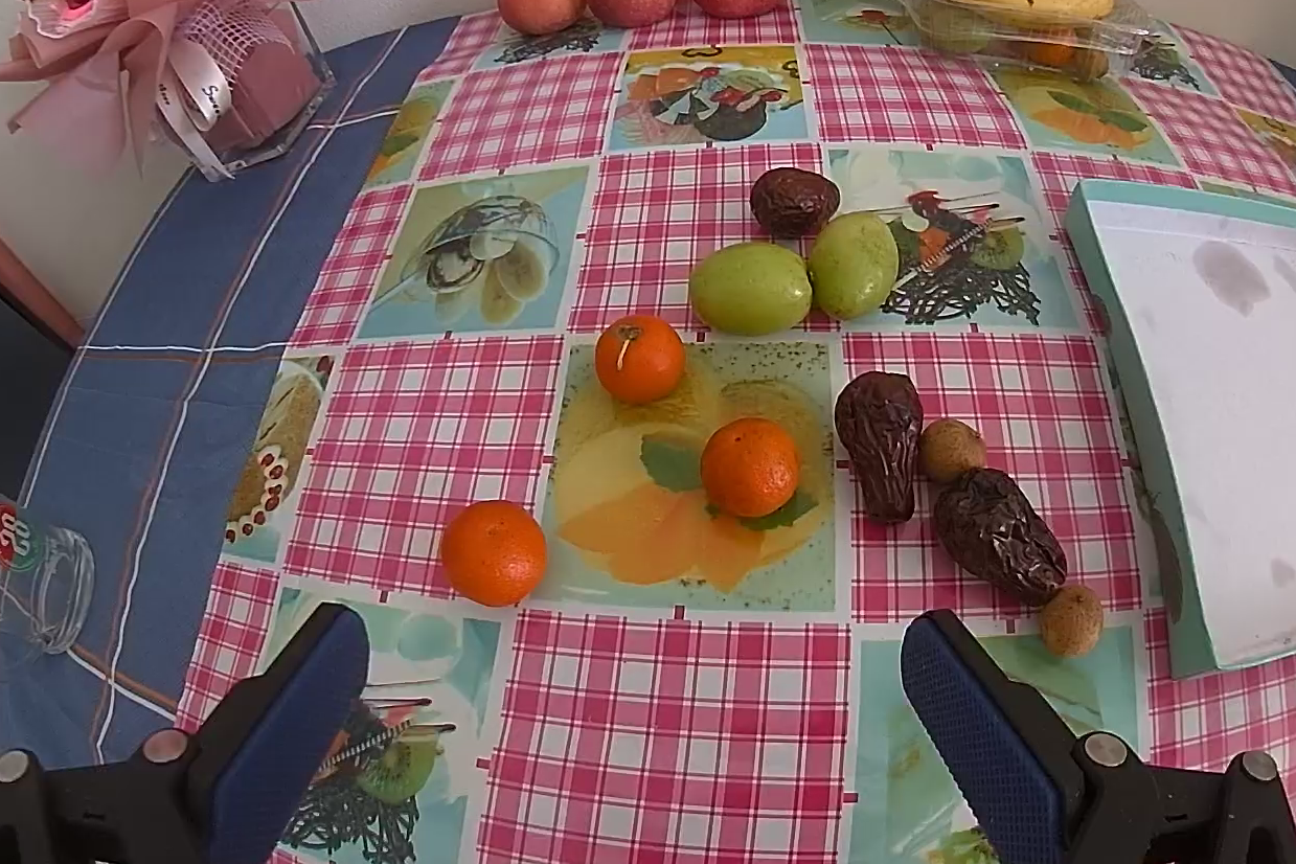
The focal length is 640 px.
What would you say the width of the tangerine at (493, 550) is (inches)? Something like 1.5 inches.
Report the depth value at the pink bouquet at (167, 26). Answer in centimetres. It's 25.5 centimetres away.
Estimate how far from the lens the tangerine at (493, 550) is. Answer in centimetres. 22.0 centimetres.
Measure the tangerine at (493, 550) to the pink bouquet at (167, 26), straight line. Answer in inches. Best guess: 14.3 inches.
